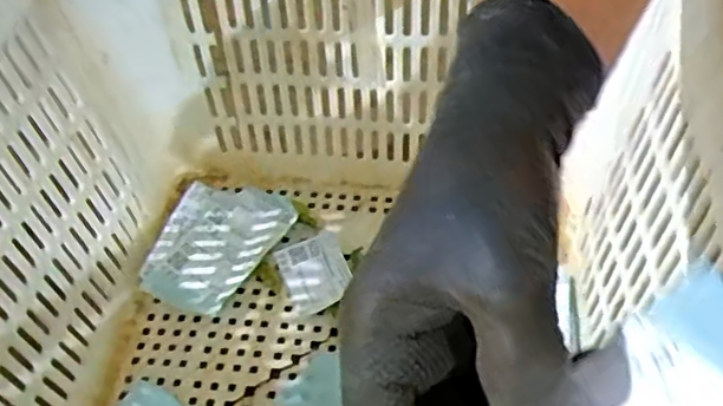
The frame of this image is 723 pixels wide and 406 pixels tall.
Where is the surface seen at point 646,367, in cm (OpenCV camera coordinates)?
(7.6, 4.4, 19.4)

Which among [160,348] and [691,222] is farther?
[160,348]

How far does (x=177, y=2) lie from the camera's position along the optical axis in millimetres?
551

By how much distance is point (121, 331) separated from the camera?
0.57 metres

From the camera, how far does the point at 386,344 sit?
20.0cm

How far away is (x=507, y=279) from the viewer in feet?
0.62

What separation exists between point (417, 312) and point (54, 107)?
406 mm

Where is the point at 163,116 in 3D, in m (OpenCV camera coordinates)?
(-0.169, -0.074, 0.619)

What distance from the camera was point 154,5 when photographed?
0.55m

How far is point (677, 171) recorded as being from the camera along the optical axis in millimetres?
381

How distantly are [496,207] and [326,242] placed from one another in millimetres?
400

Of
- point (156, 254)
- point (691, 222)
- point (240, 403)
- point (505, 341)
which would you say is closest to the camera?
point (505, 341)

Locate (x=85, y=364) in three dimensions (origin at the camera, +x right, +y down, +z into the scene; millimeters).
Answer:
(-201, 117, 529)

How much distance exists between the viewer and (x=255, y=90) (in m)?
0.61

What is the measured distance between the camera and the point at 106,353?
0.55 metres

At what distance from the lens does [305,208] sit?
2.098ft

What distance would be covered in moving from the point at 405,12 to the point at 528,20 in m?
0.30

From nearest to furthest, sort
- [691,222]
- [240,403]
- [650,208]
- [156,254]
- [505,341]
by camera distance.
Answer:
[505,341] → [691,222] → [650,208] → [240,403] → [156,254]

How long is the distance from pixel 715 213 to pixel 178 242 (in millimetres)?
416

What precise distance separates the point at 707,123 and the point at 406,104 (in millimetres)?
289

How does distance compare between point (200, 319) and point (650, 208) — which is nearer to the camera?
point (650, 208)

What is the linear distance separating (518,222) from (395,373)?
0.05 meters
